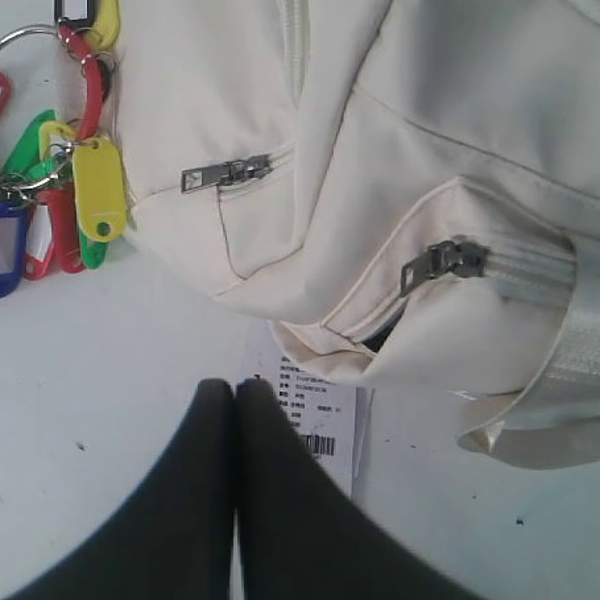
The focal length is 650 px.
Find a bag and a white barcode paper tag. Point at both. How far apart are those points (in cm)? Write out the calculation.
Bag: at (389, 161), depth ≈ 18.1 cm
White barcode paper tag: at (319, 408), depth ≈ 31.8 cm
Gap in the image plane ≈ 10.1 cm
Depth gap = 31.8 - 18.1 = 13.7 cm
Straight-line distance = sqrt(gap in the image plane^2 + depth gap^2) = sqrt(10.1^2 + 13.7^2) = 17.0 cm
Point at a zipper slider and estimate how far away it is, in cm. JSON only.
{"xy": [234, 172], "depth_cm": 24.9}
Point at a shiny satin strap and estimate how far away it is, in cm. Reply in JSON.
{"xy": [559, 425], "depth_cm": 32.4}
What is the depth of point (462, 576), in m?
0.302
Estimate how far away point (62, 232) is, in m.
0.321
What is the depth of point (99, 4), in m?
0.327
